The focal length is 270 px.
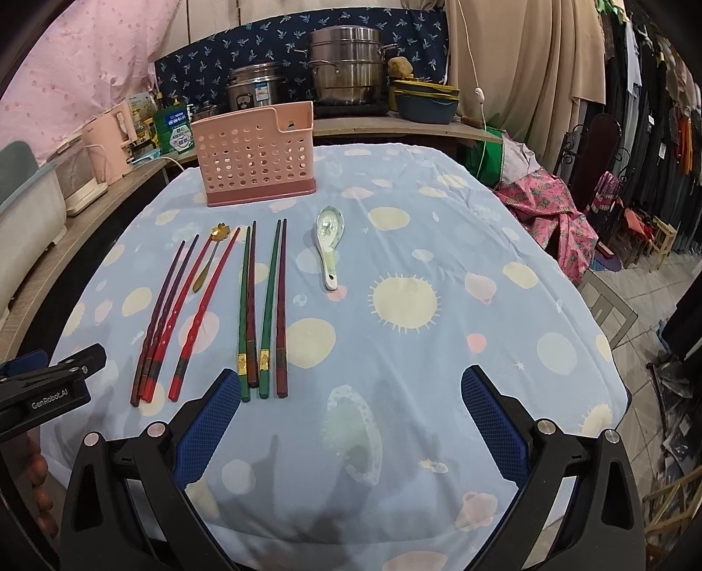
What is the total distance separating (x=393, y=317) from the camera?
0.764 ft

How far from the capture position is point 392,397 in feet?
0.601

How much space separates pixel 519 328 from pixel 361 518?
20.7 centimetres

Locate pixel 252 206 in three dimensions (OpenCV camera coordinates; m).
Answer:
(-0.151, -0.135, 0.377)

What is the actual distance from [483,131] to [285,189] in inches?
31.23

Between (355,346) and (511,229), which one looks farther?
(511,229)

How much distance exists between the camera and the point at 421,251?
0.965ft

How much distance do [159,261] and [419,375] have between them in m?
0.344

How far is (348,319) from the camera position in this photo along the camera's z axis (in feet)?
0.763

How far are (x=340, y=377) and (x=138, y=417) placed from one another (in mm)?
181

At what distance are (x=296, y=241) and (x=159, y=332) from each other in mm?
186

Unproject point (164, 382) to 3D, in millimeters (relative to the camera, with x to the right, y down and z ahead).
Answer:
(-162, 75, 185)

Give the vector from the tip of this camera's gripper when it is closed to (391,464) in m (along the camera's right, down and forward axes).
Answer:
(0.024, 0.072, 0.021)

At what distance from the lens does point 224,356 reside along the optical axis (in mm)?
206

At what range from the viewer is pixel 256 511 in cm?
12.5

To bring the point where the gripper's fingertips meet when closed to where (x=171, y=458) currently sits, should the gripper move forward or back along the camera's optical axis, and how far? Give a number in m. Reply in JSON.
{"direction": "back", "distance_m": 0.073}

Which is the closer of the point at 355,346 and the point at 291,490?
the point at 291,490

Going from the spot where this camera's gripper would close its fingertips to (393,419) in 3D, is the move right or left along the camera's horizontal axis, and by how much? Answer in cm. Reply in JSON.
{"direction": "right", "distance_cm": 2.7}

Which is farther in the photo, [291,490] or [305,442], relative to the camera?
[305,442]

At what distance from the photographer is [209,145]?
318 millimetres

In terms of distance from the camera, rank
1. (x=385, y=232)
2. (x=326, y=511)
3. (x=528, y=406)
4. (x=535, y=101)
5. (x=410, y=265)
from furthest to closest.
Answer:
1. (x=535, y=101)
2. (x=385, y=232)
3. (x=410, y=265)
4. (x=528, y=406)
5. (x=326, y=511)

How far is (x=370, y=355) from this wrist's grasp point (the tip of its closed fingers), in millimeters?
80

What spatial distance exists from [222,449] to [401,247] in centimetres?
26.0

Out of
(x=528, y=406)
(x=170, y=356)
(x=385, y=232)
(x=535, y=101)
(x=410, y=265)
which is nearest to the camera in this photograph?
(x=528, y=406)

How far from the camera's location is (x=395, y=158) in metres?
0.528

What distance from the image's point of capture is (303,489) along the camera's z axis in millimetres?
139

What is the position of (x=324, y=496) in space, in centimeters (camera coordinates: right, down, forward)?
(-1.8, 12.6, 13.6)
